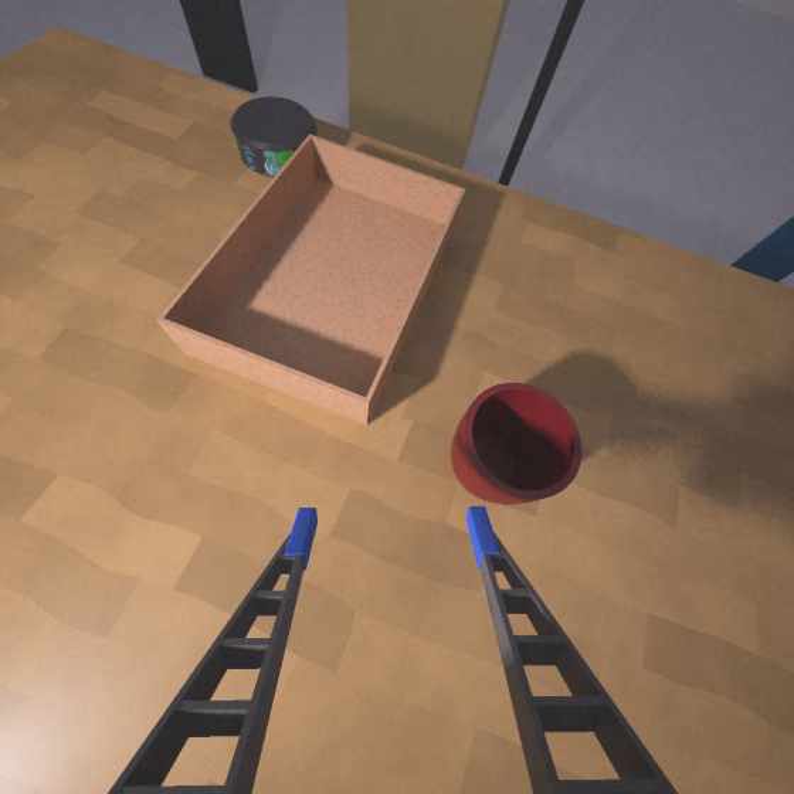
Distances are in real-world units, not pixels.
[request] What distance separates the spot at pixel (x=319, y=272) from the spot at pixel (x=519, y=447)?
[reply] 23.2 cm.
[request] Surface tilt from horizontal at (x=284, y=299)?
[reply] 0°.
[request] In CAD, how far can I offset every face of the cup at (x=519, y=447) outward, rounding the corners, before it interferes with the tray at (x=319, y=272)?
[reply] 6.1 cm.
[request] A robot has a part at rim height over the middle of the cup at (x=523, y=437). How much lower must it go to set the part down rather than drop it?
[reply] 6.7 cm.
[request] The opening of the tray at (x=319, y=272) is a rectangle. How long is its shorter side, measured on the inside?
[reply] 15.2 cm.
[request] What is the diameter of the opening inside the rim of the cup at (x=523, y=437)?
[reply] 6.3 cm.
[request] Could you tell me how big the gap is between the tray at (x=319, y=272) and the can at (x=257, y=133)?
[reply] 1.1 cm.
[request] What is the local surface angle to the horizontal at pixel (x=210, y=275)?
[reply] 90°.
